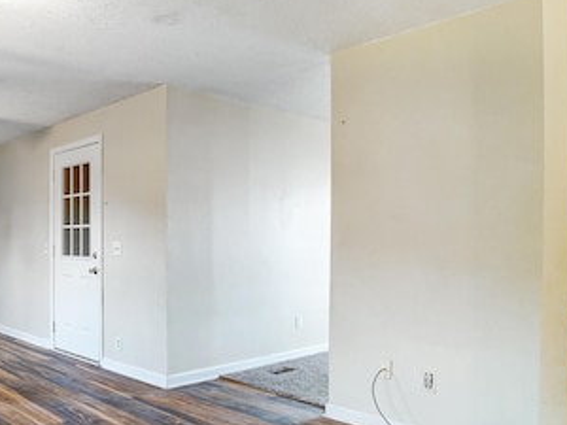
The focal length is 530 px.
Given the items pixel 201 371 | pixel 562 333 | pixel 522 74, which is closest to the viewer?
pixel 562 333

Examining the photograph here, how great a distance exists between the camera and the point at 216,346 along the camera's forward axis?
15.5 ft

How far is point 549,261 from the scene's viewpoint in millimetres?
2470

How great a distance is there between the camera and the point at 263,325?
5.22 metres

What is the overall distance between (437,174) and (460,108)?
1.28 ft

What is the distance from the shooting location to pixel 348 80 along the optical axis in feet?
12.8

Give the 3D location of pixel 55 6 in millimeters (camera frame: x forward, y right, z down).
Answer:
(2875, -1283, -1154)

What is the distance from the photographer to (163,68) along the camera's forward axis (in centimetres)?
405

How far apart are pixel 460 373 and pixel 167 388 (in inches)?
87.8

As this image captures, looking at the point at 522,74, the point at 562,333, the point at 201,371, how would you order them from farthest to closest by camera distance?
the point at 201,371 → the point at 522,74 → the point at 562,333

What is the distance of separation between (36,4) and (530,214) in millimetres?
2895

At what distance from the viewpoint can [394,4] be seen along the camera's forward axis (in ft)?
10.6

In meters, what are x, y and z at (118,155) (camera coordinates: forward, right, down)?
(4.85, -1.57, -0.53)

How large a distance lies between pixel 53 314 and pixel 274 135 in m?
3.08

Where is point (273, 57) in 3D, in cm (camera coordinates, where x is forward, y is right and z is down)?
(398, -12, -110)

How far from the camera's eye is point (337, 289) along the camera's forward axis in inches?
150

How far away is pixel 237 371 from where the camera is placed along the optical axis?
4891 millimetres

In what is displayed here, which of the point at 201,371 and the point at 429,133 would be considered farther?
the point at 201,371

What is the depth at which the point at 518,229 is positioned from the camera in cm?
320

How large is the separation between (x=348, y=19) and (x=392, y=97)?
0.58 meters

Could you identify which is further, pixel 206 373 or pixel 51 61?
pixel 206 373

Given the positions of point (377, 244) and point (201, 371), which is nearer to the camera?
point (377, 244)

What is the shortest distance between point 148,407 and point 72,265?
85.5 inches
